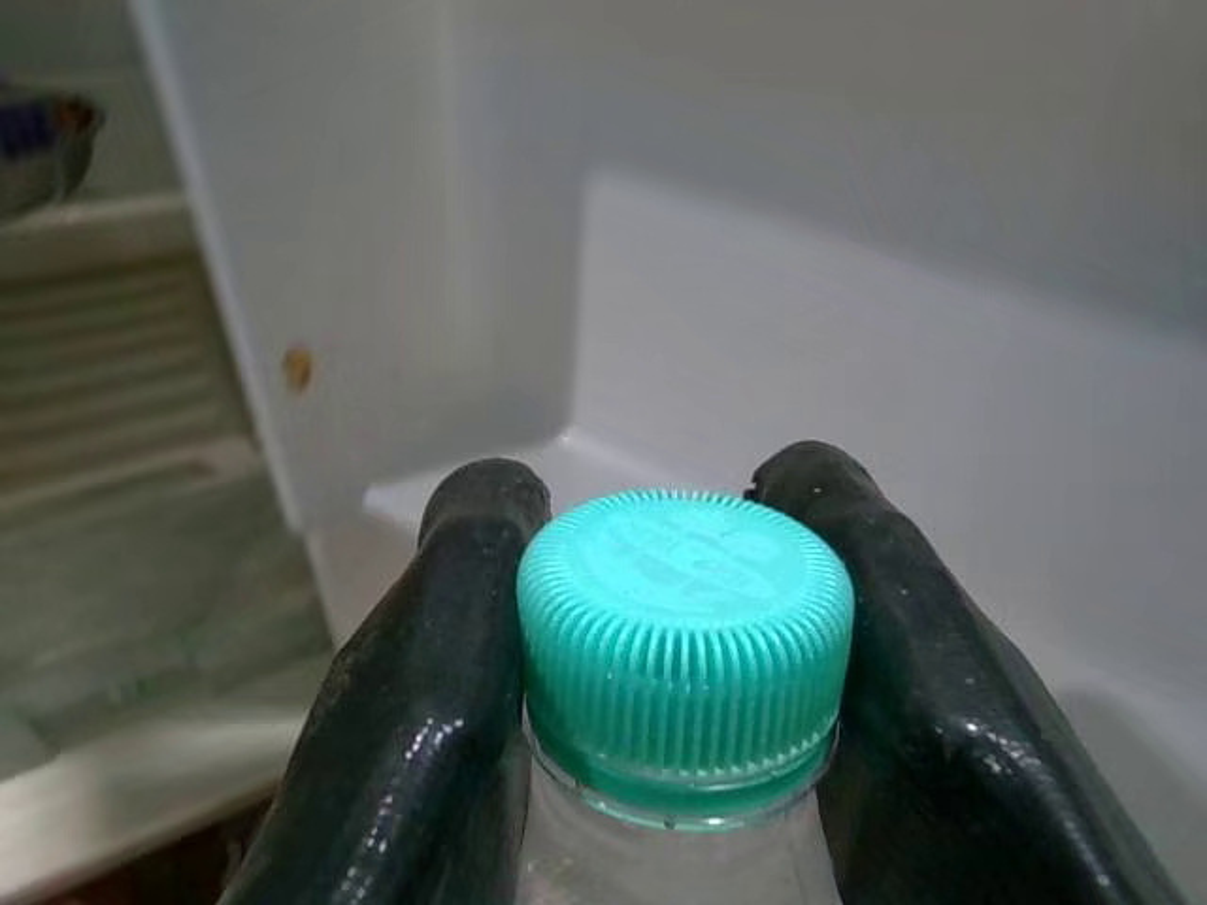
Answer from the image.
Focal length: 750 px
Question: Does a 1.3 centimeters opening suffice to grasp the green cap seen at x=685, y=617 across its width? (Y/N)
Answer: N

